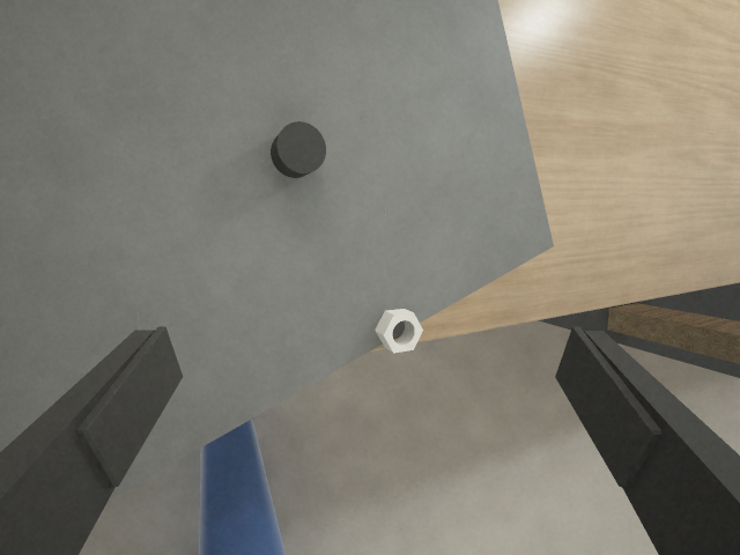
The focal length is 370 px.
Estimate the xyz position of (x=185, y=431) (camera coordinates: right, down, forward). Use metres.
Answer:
(-0.131, 0.109, 0.264)

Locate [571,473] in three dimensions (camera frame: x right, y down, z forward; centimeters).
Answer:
(36.1, 35.1, 66.9)

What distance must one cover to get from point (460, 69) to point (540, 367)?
1036 millimetres

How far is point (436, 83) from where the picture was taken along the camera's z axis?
309mm

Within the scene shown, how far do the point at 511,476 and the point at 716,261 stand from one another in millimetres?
464

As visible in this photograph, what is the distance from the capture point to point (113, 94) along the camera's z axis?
0.224 m

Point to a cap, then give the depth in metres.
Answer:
[298, 149], 0.245 metres

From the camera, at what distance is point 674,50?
42.4cm

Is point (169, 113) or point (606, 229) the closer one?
point (169, 113)

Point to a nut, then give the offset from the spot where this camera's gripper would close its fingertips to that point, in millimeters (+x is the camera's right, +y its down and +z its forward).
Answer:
(407, 334), offset (32, 32, 233)

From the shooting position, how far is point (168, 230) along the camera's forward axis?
0.244 metres

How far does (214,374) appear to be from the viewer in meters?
0.267

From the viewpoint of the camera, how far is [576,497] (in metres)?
0.612

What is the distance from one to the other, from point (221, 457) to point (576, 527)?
0.531 meters

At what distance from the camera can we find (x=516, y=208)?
0.359 meters

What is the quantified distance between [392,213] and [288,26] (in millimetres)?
151

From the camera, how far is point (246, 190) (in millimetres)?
261

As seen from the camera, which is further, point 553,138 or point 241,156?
point 553,138

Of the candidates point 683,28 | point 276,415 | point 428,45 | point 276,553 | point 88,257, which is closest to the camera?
point 88,257
